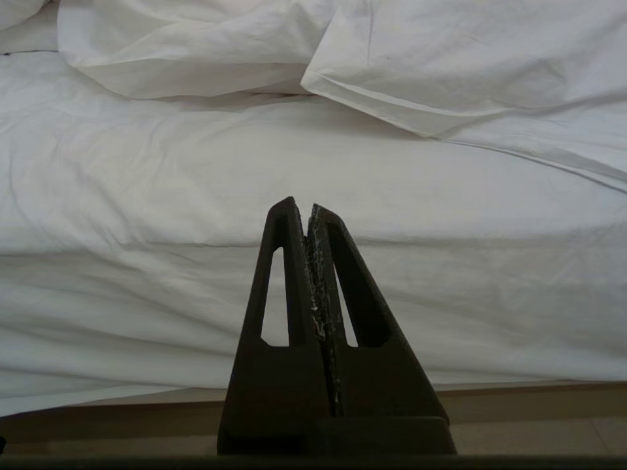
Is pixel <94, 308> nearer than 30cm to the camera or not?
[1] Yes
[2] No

2

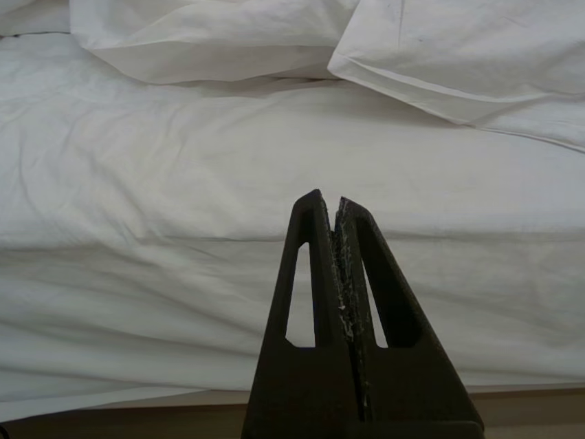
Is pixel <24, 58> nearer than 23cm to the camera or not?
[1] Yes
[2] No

2

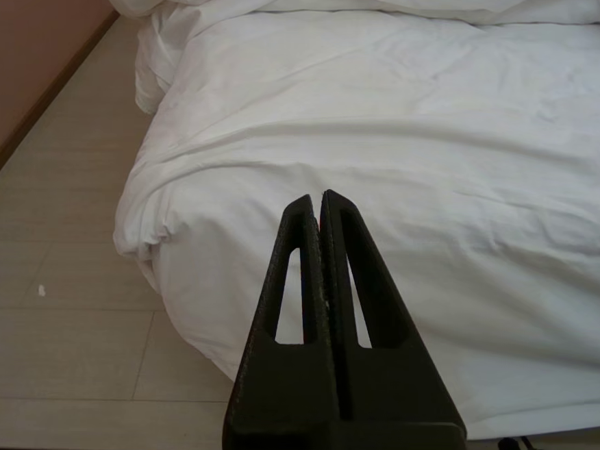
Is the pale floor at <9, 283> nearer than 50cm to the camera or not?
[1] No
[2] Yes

1

